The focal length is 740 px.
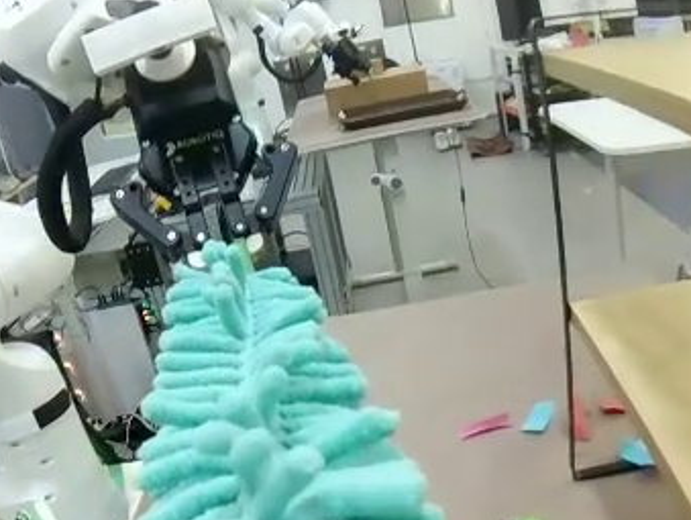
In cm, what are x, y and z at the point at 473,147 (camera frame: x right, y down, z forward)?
(101.2, -88.5, 567.3)

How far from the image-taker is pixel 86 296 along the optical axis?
7.662ft

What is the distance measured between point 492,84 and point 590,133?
412.3cm

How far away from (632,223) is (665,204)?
291 millimetres

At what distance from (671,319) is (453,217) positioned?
11.935 feet

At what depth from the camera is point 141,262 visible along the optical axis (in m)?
2.24

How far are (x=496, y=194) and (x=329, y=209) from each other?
85.37 inches

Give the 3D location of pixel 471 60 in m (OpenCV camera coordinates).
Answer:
(0.995, -1.559, 5.534)

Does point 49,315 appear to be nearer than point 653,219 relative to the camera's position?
Yes

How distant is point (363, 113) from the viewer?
2.18 meters

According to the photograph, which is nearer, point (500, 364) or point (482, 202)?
point (500, 364)

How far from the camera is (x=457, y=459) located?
2.063ft

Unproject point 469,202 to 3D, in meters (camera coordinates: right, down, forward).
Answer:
(0.734, -0.341, 4.283)

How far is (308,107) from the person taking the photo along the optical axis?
105.83 inches

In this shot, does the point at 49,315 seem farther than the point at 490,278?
No

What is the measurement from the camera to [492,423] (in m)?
0.67

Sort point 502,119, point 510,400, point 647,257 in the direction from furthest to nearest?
1. point 502,119
2. point 647,257
3. point 510,400

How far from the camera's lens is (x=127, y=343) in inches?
92.50

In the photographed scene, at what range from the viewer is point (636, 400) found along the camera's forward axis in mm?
383

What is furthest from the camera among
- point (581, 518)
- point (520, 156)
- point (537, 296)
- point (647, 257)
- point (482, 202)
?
point (520, 156)

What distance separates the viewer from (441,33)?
5.45m

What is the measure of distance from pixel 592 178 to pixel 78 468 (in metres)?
4.13

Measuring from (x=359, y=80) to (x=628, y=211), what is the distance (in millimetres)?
2064
